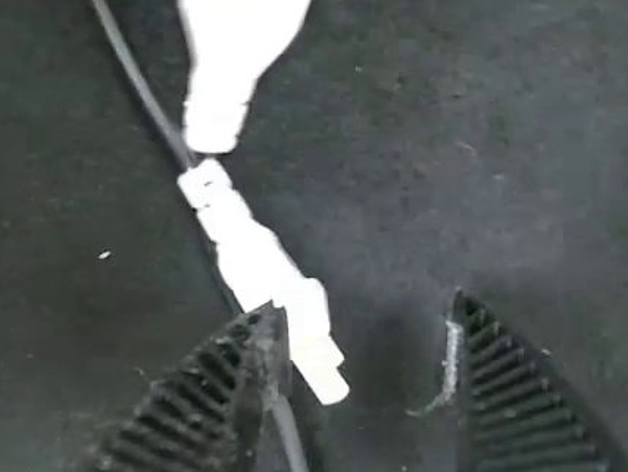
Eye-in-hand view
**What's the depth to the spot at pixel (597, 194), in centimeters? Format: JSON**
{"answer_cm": 13}

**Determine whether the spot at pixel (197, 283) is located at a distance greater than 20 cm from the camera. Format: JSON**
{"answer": false}

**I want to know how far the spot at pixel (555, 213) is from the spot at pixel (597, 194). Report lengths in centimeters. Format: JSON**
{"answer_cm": 1}

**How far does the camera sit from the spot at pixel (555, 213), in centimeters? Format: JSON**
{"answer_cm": 14}

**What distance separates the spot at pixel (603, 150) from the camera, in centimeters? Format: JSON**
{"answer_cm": 13}

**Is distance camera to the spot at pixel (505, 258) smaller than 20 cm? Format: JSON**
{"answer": true}

